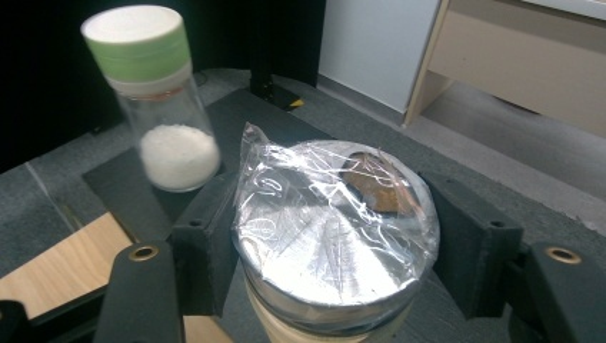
Question: Is the plastic wrap @ <332, 215> in excess of 0.04 m from the lens?
(a) No
(b) Yes
Answer: b

Question: Compute the depth of the green-lidded jar @ <153, 100> in camera coordinates.
(a) 0.11 m
(b) 0.20 m
Answer: b

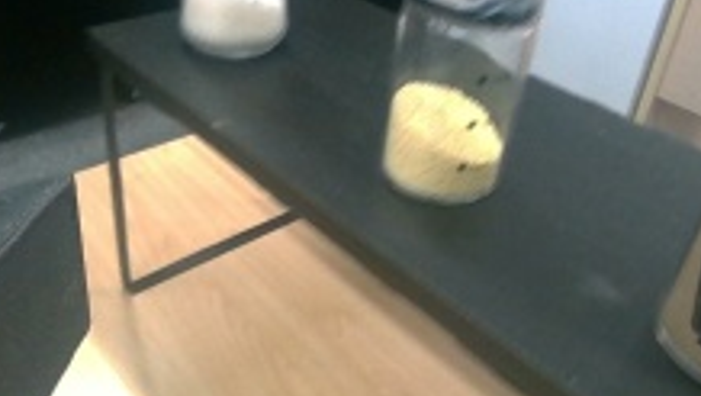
Question: Is the spot at <326, 123> in excess of 0.82 m from the lens?
(a) No
(b) Yes
Answer: a

Question: Compute the depth of the spot at <538, 349> in camera coordinates.
(a) 0.24 m
(b) 0.86 m
(c) 0.56 m
(d) 0.37 m
Answer: a

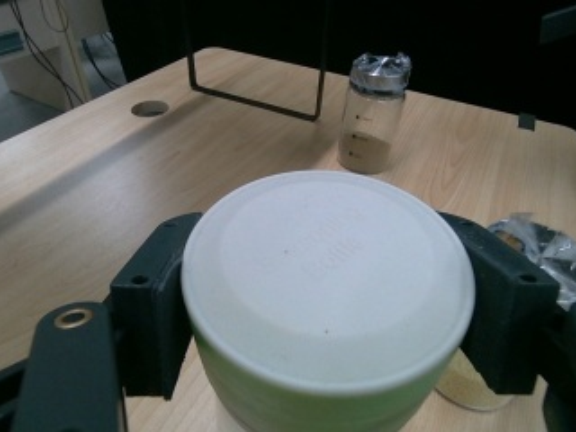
Question: Is the jar @ <328, 279> in excess of 0.05 m from the lens?
(a) No
(b) Yes
Answer: b

Question: Compute the depth of the spot at <324, 204> in camera coordinates.
(a) 0.05 m
(b) 0.09 m
Answer: b

